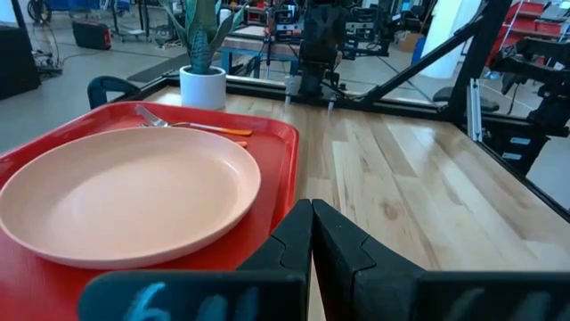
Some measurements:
nearest to cam (the spot at (154,111)|the spot at (20,65)) = The spot at (154,111)
the spot at (397,167) distance to camera = 47.7 cm
proximity winner the spot at (91,217) vs the spot at (200,113) = The spot at (91,217)
